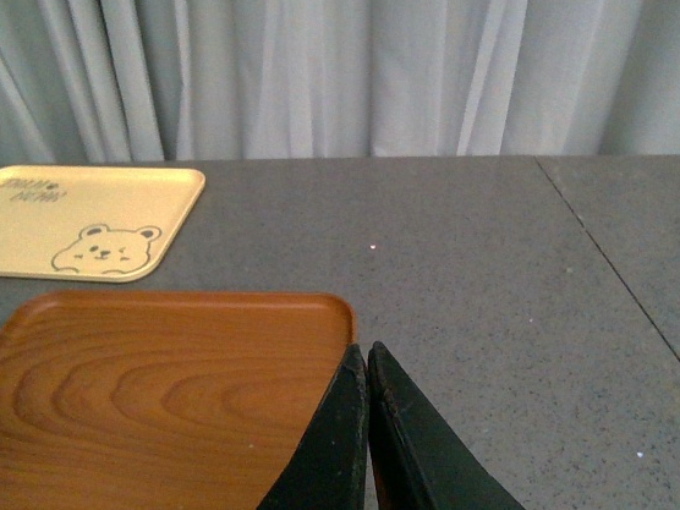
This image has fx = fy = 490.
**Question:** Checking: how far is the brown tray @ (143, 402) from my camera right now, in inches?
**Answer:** 14.3 inches

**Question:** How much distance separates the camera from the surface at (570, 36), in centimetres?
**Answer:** 57.9 centimetres

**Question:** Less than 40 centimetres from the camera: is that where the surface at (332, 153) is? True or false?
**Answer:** false

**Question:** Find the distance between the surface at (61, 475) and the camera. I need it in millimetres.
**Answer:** 319 millimetres

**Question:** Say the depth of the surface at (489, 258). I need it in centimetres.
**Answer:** 50.7 centimetres

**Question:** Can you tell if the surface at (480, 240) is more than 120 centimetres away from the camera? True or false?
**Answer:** false

